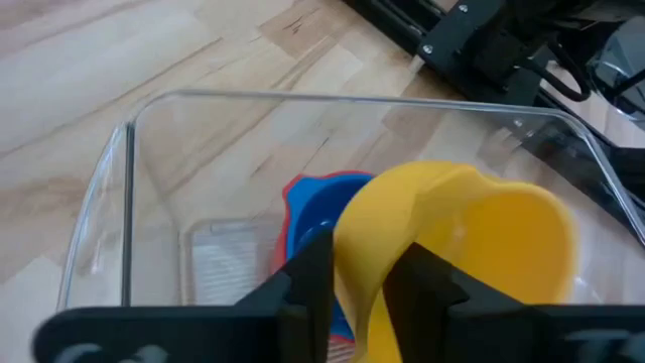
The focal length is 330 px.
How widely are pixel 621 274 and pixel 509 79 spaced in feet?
0.686

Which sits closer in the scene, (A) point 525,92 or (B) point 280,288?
(B) point 280,288

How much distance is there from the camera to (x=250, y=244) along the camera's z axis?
0.655ft

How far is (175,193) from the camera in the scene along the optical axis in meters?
0.198

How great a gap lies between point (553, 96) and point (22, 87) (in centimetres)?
48.5

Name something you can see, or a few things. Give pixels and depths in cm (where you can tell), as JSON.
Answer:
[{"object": "blue cup", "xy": [317, 218], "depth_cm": 16.8}, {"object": "yellow cup", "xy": [464, 251]}]

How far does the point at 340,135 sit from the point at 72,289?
192 mm

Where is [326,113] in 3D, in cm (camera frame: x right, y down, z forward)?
(0.0, -5.8, 26.3)

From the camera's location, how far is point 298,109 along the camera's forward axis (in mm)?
256

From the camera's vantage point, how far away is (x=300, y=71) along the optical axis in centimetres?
27.4

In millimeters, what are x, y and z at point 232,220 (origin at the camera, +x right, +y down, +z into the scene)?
(-58, 22, 202)

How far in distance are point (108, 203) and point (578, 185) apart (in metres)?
0.408

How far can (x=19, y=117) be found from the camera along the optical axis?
18.8 centimetres

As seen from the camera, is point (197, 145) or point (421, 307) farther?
point (197, 145)

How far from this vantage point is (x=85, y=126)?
19.7 cm

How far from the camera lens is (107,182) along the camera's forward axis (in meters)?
0.188

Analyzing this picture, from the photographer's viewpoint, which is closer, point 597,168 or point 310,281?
point 310,281

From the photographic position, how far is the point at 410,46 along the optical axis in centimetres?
32.8
